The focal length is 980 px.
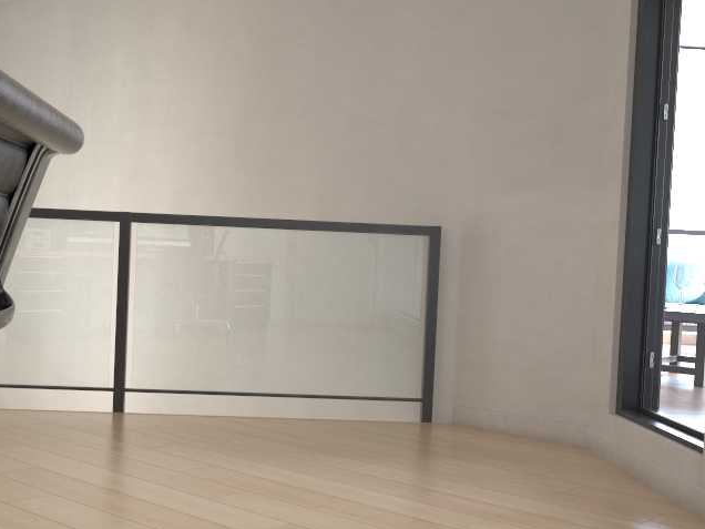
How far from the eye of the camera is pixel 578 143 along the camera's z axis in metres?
4.64

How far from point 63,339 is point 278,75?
6.77ft

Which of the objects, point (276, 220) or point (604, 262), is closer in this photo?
point (604, 262)

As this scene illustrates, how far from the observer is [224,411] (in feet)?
20.0

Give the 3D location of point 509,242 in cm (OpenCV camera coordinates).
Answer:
(77, -11, 486)

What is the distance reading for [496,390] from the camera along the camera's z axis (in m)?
4.89

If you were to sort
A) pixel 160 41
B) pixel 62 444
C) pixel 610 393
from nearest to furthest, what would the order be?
pixel 62 444
pixel 610 393
pixel 160 41

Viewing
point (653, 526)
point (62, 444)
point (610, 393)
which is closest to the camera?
point (653, 526)

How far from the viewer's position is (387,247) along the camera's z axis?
501 cm

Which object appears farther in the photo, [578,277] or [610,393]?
[578,277]

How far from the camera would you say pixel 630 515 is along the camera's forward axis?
3.39 m

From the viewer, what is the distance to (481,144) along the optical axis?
4.97m

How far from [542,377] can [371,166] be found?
1.50m

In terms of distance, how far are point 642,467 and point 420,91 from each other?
2284 mm

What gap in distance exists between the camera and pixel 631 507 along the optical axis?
3495mm

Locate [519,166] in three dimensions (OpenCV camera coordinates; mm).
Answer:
(811, -474, 4832)

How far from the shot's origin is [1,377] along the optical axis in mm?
4819

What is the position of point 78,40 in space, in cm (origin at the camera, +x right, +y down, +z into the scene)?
(-200, -163, 713)

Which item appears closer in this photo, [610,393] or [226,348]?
[610,393]

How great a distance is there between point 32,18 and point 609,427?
5454 millimetres

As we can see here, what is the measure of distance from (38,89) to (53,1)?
0.66 meters

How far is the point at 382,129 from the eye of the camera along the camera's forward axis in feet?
17.6

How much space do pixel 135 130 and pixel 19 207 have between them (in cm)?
583
